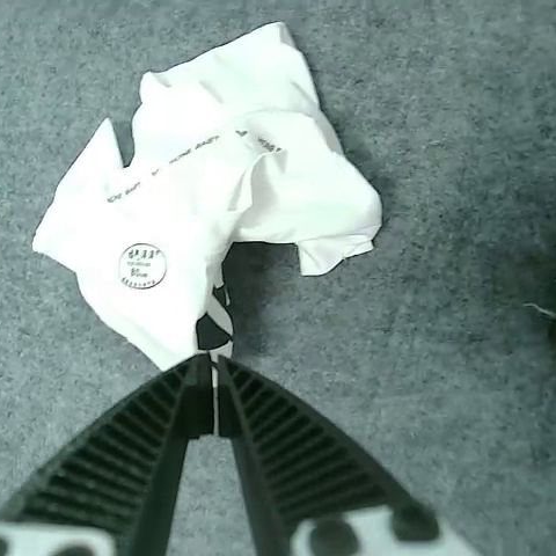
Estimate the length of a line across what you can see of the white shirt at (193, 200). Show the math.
Real size ≈ 16.3 cm
Endpoints: (75, 272), (327, 120)
Apparent size = √((327 - 75)² + (272 - 120)²) = 294 px
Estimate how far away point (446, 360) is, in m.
0.278
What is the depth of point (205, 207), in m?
0.245
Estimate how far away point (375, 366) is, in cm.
28.5
